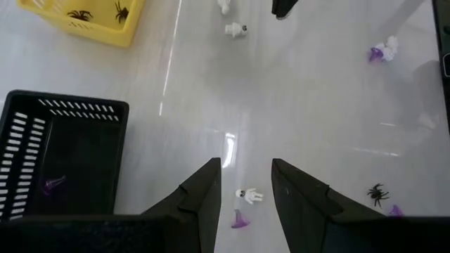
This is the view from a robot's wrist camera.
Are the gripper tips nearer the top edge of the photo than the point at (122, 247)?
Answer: Yes.
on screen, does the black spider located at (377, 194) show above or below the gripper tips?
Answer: Below.
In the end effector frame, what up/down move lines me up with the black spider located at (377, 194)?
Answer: Down: 15.0 cm.
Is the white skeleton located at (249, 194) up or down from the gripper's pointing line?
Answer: Down.
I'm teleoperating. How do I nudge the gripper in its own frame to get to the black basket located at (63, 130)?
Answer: Left: 20.4 cm, down: 3.7 cm, forward: 15.3 cm.
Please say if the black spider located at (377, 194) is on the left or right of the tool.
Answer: Right.
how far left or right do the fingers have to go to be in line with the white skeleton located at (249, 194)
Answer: Right: 1.8 cm.
